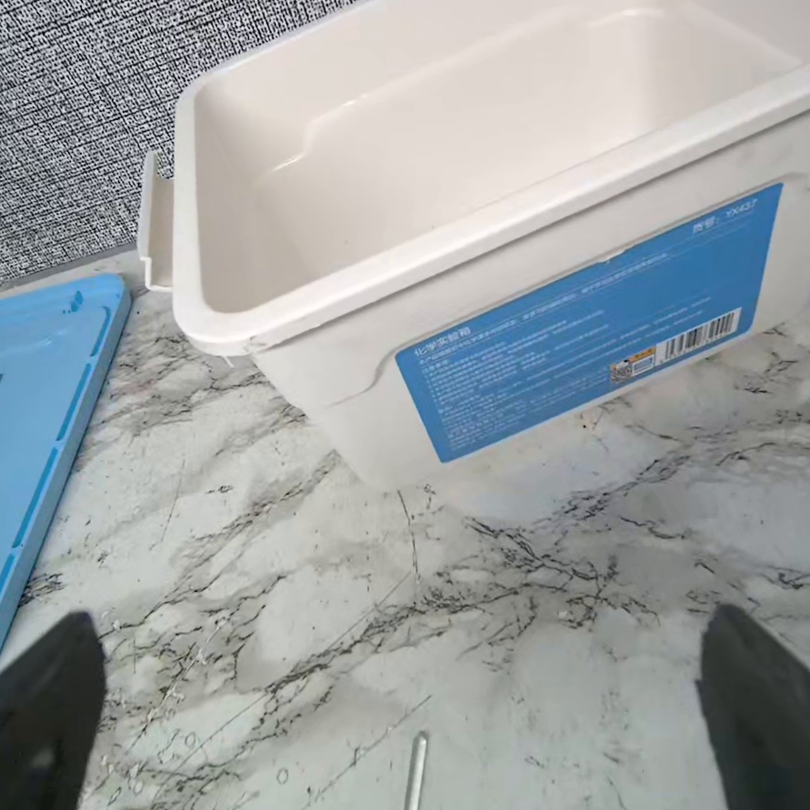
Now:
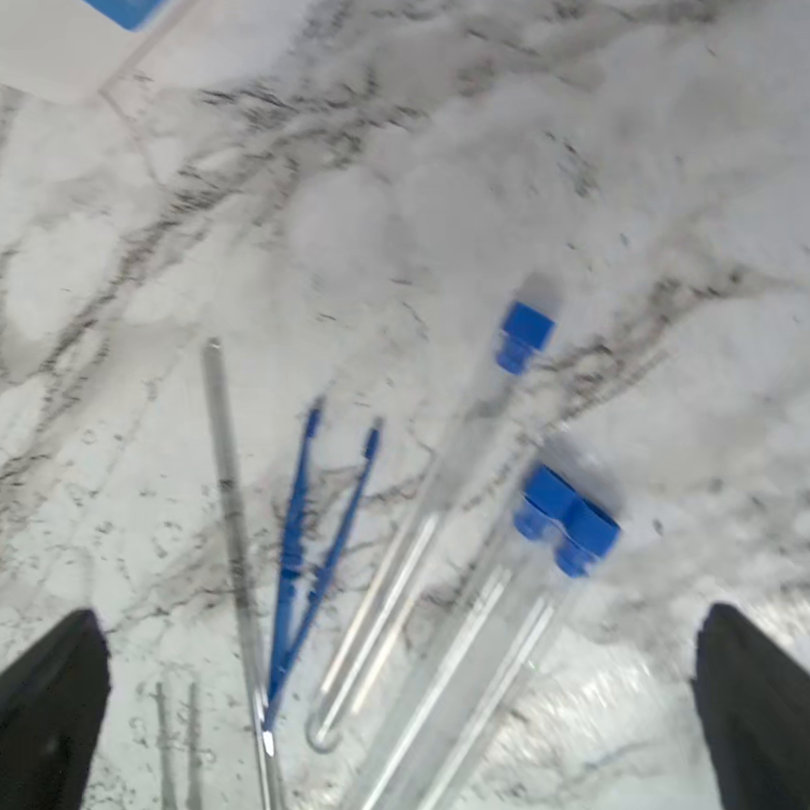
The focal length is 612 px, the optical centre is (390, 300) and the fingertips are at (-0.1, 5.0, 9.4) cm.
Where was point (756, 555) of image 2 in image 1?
out of view
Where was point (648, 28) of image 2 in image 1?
out of view
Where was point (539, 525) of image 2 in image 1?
out of view
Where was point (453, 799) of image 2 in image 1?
out of view
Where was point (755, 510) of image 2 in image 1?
out of view
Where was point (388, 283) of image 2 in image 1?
[598, 753]
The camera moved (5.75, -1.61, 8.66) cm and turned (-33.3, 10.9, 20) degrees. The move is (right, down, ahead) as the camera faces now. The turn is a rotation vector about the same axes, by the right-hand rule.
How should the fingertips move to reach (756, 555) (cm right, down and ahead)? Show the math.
Match in image 1: out of view, so can't triangulate
Depth by eye ≈ 18.6 cm
Right of the camera ≈ 11.2 cm
Down from the camera ≈ 7.3 cm
Offset = (right, down, depth) − fingertips = (11.2, 7.3, 18.6) − (-0.1, 5.0, 9.4) = (11.3, 2.3, 9.2) cm
Between the fingers? no
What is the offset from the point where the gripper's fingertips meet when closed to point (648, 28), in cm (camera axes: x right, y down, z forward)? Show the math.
Match in image 1: out of view, so can't triangulate
Depth by eye ≈ 20.4 cm
Right of the camera ≈ 8.6 cm
Down from the camera ≈ -8.5 cm
Offset = (right, down, depth) − fingertips = (8.6, -8.5, 20.4) − (-0.1, 5.0, 9.4) = (8.7, -13.5, 11.0) cm
Between the fingers? no
